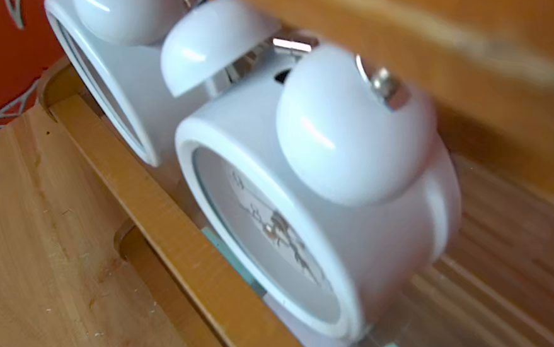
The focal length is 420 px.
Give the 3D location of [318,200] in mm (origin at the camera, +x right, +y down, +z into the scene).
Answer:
(10, 6, 94)

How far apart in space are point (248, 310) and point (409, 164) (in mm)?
108

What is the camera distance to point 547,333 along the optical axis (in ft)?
0.853

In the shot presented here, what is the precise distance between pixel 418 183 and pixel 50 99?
0.898 ft

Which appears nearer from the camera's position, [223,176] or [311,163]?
[311,163]

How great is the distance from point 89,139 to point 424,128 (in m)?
0.231

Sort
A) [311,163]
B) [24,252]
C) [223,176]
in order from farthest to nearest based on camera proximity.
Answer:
1. [24,252]
2. [223,176]
3. [311,163]

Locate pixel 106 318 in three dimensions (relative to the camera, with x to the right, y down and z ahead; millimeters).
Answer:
(-146, 119, 391)

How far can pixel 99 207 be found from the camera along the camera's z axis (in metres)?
0.477

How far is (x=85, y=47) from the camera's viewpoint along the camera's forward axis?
173mm

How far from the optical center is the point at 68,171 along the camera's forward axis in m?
0.528

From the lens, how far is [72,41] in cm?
22.4

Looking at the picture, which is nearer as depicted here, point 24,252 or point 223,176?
point 223,176

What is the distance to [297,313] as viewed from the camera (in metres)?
0.150

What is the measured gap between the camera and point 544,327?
0.263 meters

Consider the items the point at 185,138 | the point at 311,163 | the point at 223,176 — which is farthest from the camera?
the point at 223,176

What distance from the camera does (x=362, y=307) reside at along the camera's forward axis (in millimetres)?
104

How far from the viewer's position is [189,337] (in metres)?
0.327

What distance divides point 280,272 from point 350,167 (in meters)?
0.083

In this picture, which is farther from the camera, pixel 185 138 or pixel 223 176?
pixel 223 176

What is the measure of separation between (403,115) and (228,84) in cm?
5.4

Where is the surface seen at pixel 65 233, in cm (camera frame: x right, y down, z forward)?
(-21.6, 5.9, 47.2)

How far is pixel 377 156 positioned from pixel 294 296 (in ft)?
0.273
